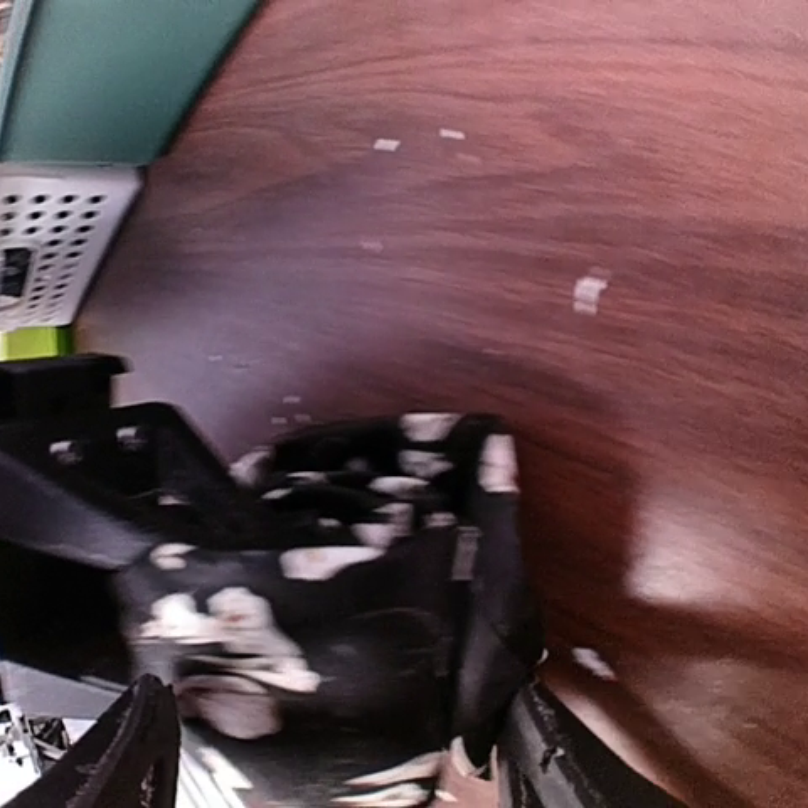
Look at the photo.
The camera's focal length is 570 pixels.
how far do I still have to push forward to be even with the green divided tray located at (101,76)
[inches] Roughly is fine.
approx. 6 inches
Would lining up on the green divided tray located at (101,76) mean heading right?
no
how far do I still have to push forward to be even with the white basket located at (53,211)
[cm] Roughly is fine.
approx. 22 centimetres
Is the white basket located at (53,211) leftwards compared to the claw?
yes
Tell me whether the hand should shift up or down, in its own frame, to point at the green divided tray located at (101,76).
up
